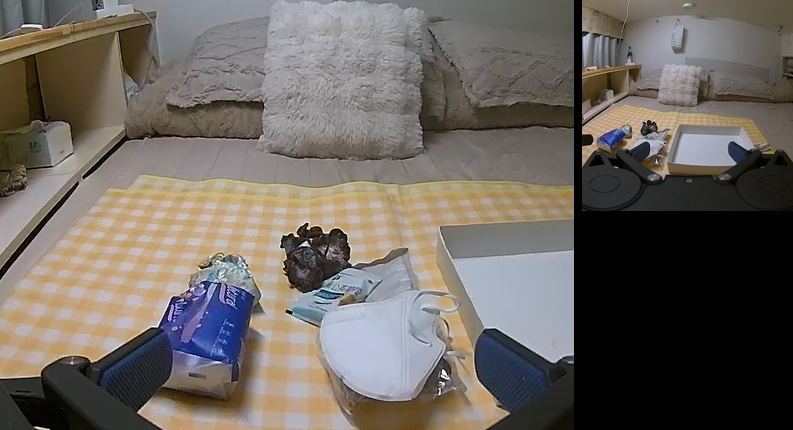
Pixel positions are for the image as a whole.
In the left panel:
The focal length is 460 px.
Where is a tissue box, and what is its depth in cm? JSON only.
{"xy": [32, 145], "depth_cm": 80.5}
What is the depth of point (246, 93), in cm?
103.8
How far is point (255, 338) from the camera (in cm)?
46.7
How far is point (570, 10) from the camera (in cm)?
134.0
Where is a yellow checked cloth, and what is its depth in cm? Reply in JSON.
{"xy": [127, 243], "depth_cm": 62.1}
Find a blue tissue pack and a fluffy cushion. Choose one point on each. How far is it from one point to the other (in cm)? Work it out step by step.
Blue tissue pack: pixel (210, 325), depth ~ 38.5 cm
Fluffy cushion: pixel (343, 78), depth ~ 93.5 cm
Gap in the image plane ~ 42.4 cm
Depth gap = 93.5 - 38.5 = 55.0 cm
Straight-line distance = sqrt(gap in the image plane**2 + depth gap**2) = sqrt(42.4**2 + 55.0**2) = 69.4 cm
